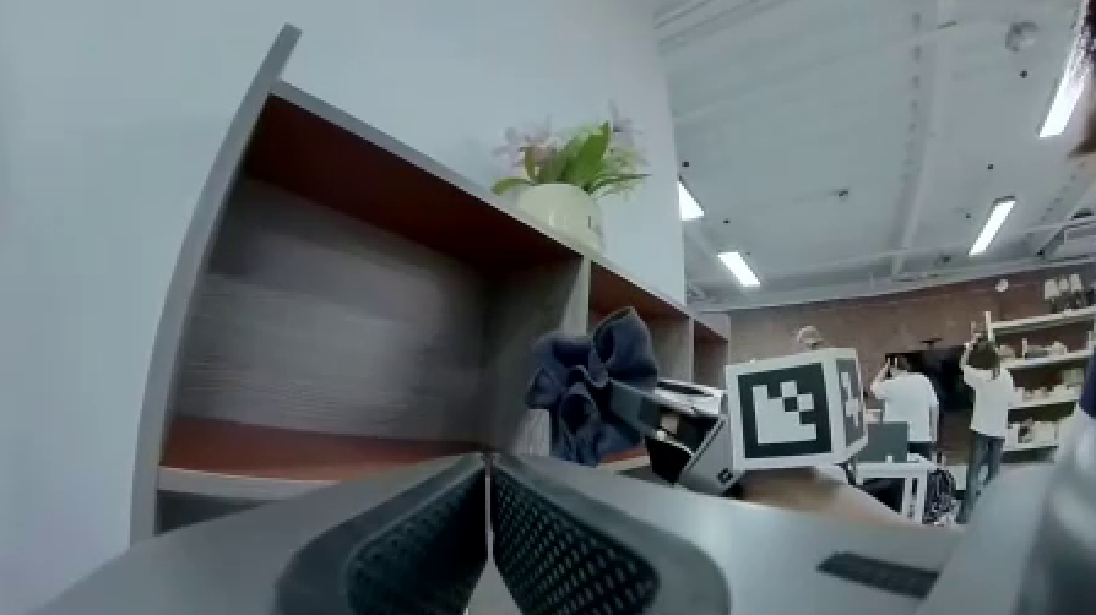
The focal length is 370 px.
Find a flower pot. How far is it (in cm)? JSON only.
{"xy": [562, 207], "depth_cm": 39.7}
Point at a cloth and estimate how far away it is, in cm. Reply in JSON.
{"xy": [574, 368], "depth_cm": 31.5}
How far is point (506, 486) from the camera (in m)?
0.092
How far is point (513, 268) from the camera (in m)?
0.427
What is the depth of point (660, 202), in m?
0.947
